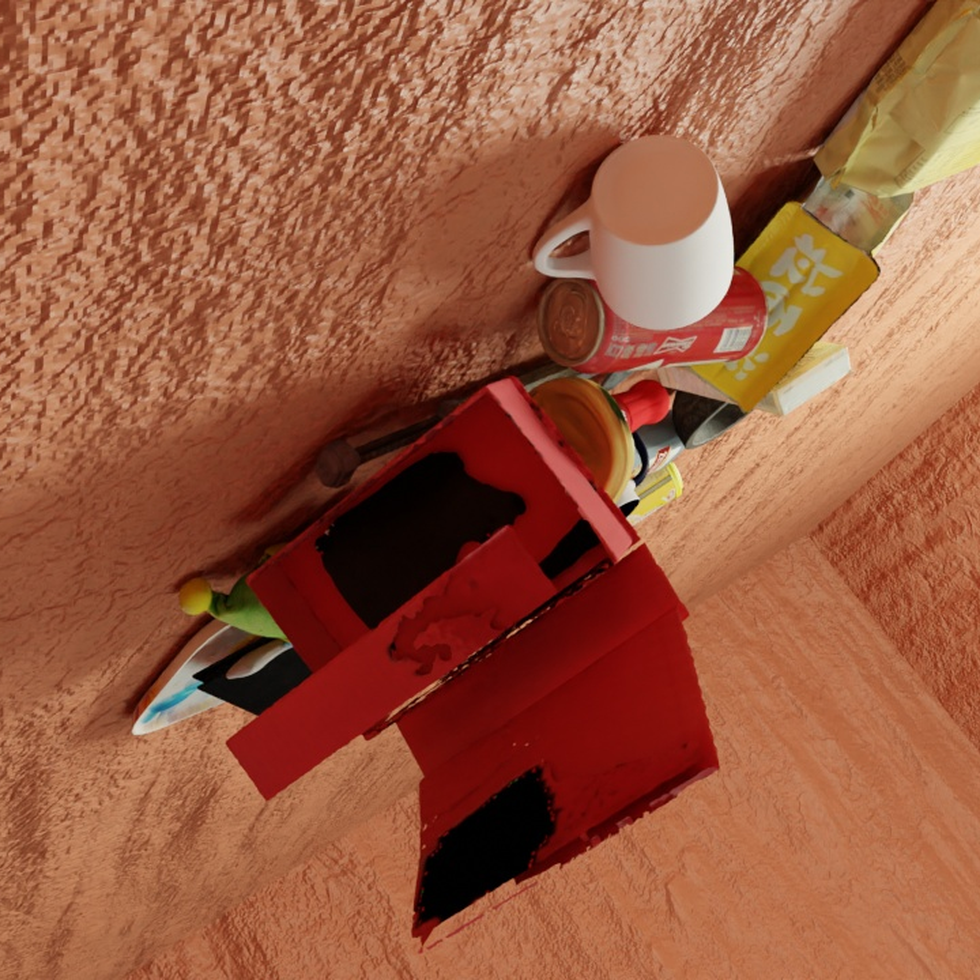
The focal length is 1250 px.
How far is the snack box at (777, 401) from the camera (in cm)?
103.4
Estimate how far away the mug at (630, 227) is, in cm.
69.7
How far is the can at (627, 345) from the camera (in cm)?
81.3
